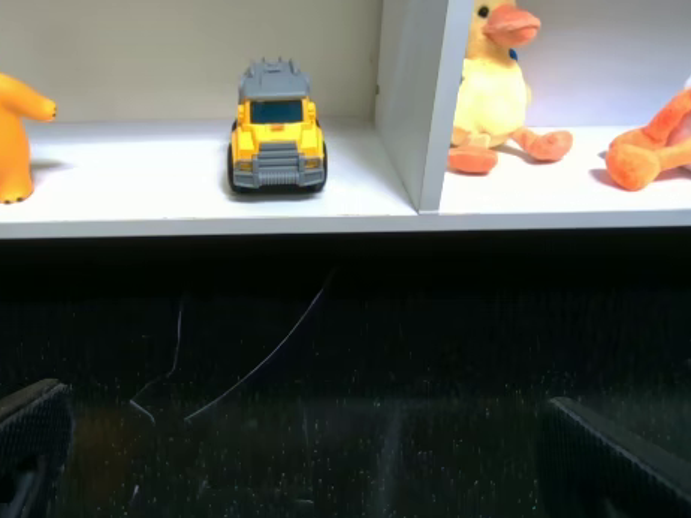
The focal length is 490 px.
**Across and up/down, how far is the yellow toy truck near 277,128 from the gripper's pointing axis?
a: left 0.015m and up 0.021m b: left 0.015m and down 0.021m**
a

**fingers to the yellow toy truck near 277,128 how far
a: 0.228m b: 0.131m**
a

